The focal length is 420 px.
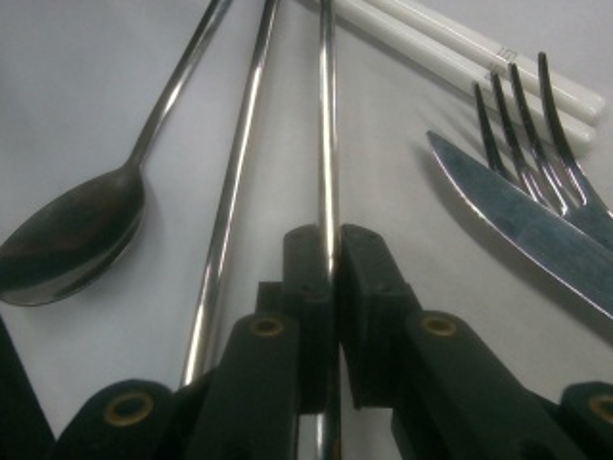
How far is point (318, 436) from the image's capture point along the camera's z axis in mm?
87

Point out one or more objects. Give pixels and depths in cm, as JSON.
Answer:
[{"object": "shiny metal spoon", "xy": [68, 234], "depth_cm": 11.8}, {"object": "white table", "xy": [50, 87], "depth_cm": 14.6}, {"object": "steel fork", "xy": [583, 213], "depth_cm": 11.3}, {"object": "steel table knife", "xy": [558, 259], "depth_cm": 10.7}]

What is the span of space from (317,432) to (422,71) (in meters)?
0.109

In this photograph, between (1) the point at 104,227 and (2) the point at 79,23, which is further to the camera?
(2) the point at 79,23

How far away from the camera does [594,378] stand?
10.4 centimetres

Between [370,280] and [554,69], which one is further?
[554,69]

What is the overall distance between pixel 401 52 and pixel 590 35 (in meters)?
0.057

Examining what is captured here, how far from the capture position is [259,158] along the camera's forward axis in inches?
5.11

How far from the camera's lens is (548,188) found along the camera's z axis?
11.7cm

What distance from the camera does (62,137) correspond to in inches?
5.49

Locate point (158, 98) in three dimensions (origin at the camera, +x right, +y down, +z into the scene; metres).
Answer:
(-0.050, -0.045, 0.140)

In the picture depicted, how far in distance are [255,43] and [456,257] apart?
0.316ft

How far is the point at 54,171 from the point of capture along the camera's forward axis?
13.6 cm

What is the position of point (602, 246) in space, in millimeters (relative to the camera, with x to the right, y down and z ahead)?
(77, 4, 110)

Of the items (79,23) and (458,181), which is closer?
(458,181)

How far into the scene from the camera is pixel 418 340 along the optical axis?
64mm

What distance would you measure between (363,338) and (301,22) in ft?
0.376

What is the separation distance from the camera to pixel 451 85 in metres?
0.130
